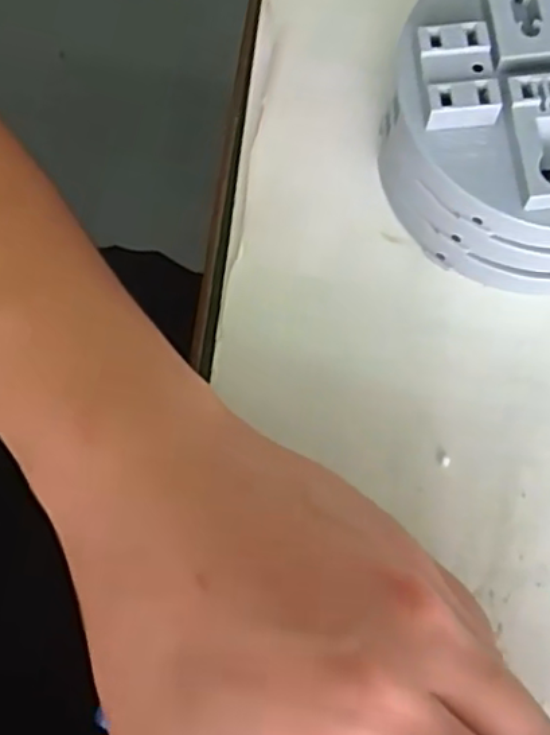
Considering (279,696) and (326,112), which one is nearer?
(279,696)

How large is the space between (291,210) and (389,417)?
0.257ft

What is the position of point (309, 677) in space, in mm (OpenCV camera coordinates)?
(7, 64, 168)

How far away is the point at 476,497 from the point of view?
24.6cm

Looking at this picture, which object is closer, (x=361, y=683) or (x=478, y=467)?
(x=361, y=683)

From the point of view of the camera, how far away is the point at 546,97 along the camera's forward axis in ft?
0.744

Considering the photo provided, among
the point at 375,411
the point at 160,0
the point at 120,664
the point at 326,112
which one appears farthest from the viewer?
the point at 160,0

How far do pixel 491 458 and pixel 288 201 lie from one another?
0.356ft

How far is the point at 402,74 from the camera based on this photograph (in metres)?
0.240

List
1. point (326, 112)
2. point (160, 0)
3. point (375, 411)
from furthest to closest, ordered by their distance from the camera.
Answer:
point (160, 0) → point (326, 112) → point (375, 411)

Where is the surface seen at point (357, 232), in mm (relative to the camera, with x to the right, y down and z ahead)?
(28, -47, 271)

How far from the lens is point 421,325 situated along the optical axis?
0.264 meters

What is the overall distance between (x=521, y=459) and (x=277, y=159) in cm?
12.9

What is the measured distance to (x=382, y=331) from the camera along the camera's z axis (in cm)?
26.3

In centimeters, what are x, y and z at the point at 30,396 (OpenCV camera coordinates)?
(-6.5, 0.7, 21.0)

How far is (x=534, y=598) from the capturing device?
0.783ft

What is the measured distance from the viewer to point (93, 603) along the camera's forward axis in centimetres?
19.2

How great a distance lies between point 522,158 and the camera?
0.225 metres

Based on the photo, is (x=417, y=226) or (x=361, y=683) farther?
(x=417, y=226)

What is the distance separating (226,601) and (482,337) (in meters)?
0.131

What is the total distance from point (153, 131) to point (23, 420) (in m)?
1.251

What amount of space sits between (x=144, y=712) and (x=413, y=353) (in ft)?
0.445

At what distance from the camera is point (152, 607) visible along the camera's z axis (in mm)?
182
